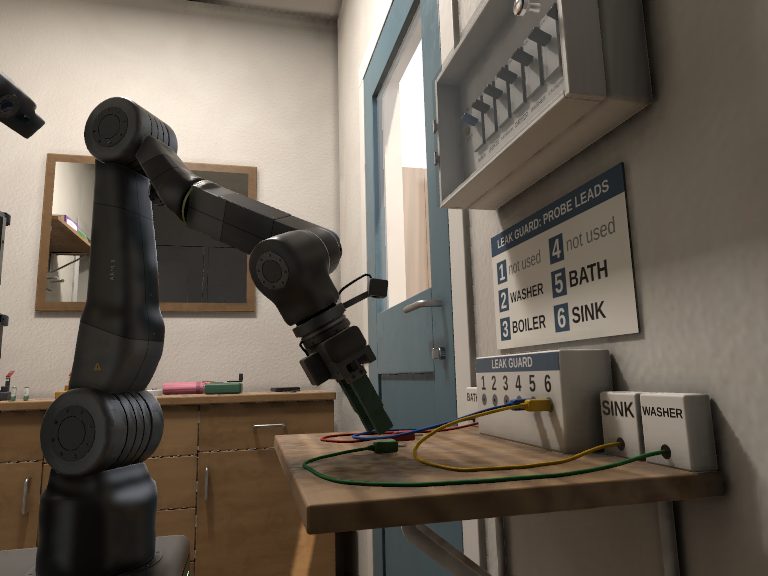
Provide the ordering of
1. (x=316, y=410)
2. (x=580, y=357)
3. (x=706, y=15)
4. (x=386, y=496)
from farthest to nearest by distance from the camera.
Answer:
(x=316, y=410) → (x=580, y=357) → (x=706, y=15) → (x=386, y=496)

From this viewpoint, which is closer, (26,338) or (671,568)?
(671,568)

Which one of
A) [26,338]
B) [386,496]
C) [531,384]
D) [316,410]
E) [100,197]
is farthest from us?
[26,338]

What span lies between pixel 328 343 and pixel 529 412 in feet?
0.929

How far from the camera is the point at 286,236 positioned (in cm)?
64.8

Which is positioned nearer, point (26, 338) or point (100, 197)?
point (100, 197)

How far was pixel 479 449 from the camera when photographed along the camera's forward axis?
686 mm

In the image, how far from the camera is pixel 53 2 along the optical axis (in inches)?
99.19

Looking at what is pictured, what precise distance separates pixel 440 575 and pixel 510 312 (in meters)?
0.684

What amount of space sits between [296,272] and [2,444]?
177.0 centimetres

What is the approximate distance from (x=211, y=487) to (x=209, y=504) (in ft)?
0.191

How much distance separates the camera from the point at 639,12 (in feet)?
1.988

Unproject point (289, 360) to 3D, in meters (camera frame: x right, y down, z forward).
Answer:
(-0.436, 0.334, 2.512)

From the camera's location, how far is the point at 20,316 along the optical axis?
7.475ft

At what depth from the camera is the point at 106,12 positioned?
2.570 metres

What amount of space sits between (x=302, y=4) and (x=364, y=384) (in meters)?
2.616

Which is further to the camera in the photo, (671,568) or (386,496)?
(671,568)

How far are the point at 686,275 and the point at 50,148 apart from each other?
8.697 feet

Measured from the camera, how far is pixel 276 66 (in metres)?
2.730

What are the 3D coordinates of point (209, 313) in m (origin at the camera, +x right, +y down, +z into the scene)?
(-0.789, 0.115, 2.461)

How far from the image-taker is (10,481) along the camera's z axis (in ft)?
5.973

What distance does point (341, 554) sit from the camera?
2429 mm

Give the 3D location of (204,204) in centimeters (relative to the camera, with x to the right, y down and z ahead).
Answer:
(-24.9, -11.6, 75.7)
